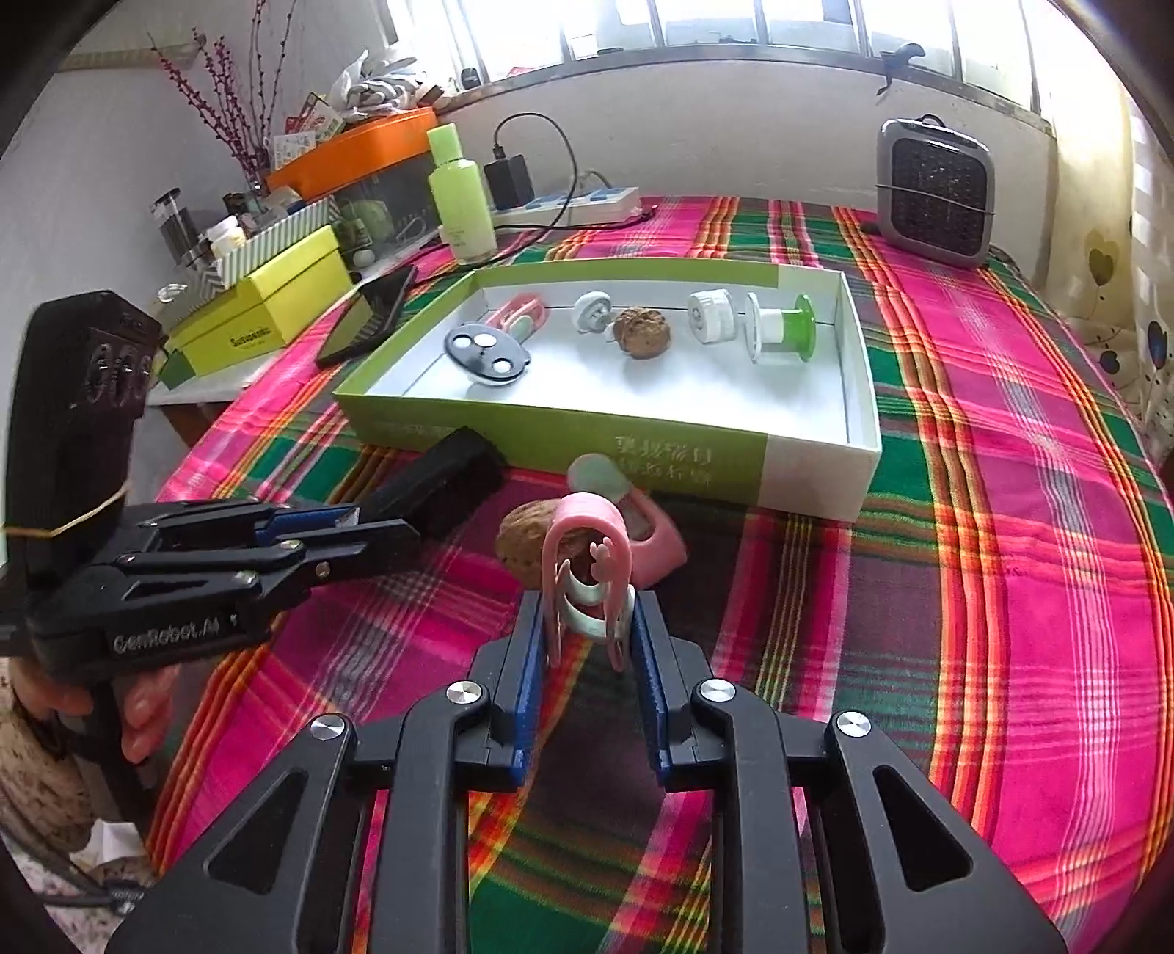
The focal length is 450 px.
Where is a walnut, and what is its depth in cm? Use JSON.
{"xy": [642, 329], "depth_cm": 21.3}
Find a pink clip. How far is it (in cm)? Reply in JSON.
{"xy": [613, 591], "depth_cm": 11.1}
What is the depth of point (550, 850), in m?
0.10
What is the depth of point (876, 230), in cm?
33.3
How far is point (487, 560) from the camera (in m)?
0.17
